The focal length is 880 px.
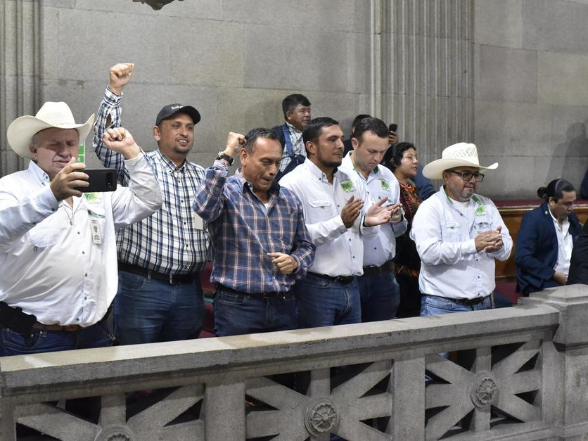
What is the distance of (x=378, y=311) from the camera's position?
637 cm

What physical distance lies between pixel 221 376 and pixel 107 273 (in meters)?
0.83

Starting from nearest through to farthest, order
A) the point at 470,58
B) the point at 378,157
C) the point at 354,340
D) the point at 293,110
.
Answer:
the point at 354,340 < the point at 378,157 < the point at 293,110 < the point at 470,58

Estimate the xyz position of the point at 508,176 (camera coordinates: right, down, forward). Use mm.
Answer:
(2847, -580, 11631)

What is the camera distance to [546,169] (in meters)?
12.1

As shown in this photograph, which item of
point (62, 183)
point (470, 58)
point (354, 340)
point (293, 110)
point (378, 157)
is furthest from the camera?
point (470, 58)

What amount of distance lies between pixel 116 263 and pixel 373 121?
245 centimetres

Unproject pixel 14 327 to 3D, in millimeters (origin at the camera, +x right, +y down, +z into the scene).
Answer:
(-1409, 539, 4411)

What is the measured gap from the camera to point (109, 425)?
410 centimetres

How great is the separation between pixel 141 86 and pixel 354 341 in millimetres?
4887

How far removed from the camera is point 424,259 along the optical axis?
602 centimetres

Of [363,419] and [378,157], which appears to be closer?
[363,419]

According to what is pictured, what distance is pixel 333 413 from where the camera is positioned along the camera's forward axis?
473 centimetres

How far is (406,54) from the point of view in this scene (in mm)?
10429

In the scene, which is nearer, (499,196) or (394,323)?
(394,323)

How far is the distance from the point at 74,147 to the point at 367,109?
6.08 meters

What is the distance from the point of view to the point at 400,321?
518cm

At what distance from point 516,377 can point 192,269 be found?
7.08 ft

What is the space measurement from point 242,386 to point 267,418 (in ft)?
0.82

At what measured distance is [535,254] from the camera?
8.42 m

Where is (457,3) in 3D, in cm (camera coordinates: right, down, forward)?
(202, -269, 1083)

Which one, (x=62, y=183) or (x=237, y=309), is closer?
(x=62, y=183)

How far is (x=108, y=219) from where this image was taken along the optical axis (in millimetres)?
4751
